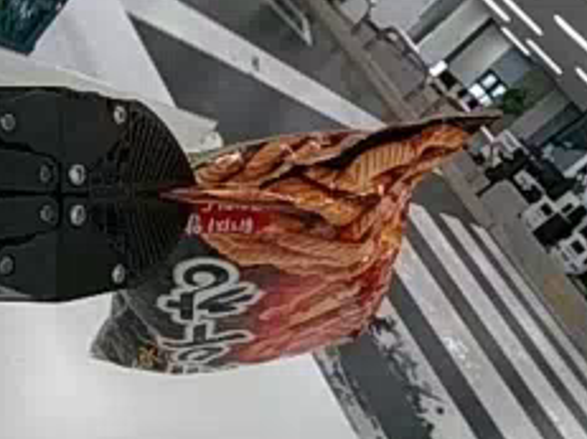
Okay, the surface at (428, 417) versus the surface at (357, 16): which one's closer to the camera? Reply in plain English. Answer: Looks like the surface at (428, 417).
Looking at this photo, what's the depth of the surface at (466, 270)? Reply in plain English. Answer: 4.44 m or so.
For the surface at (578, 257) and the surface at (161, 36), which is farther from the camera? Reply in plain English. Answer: Looks like the surface at (578, 257).
